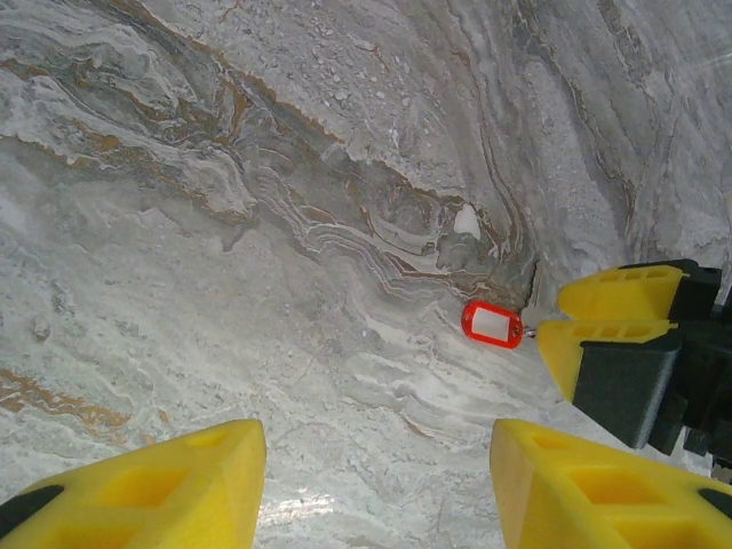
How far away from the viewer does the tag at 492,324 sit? 25.9 cm.
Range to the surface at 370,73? 20.9 cm.
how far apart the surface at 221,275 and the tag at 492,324 15.8 cm.
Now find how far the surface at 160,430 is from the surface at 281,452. 4.9 cm.
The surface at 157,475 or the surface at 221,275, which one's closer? The surface at 157,475.
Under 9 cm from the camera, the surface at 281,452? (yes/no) No.
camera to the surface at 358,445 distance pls 20.3 cm.
